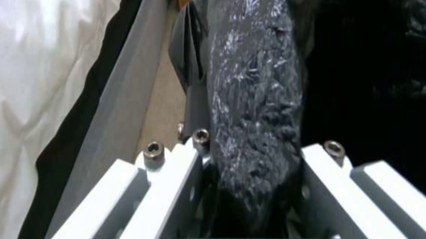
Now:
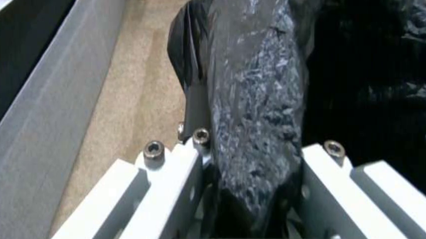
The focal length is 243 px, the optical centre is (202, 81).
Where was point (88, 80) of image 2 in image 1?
[147, 74]
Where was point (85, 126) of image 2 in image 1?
[145, 109]
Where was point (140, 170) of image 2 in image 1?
on the gripper
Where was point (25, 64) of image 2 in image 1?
[113, 57]
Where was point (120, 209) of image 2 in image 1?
on the gripper
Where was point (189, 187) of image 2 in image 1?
on the gripper
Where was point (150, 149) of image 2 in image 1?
on the gripper
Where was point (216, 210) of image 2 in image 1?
on the gripper
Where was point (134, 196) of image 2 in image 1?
on the gripper
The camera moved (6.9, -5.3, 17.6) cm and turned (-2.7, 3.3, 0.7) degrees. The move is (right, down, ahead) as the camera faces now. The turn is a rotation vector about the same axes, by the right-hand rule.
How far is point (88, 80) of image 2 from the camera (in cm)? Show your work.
Match in image 1: (147, 74)
Lens distortion: small
With the camera's turn undone = (147, 74) rotated by (2.7, -3.3, -0.7) degrees = (132, 63)
Parallax in x = 132 - 88 = 44 px
Pixels from centre = 132 - 202 = -70 px
Depth = (focal length * move right - pixels from centre * move ahead) / parallax = (243 * 6.9 - (-70) * 17.6) / 44 = (1676.7 - (-1232)) / 44 = 2908.7 / 44 = 66.1 cm
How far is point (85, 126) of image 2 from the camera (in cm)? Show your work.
Match in image 1: (145, 109)
Lens distortion: small, but non-square pixels can throw off triangulation
Estimated depth: about 64.0 cm
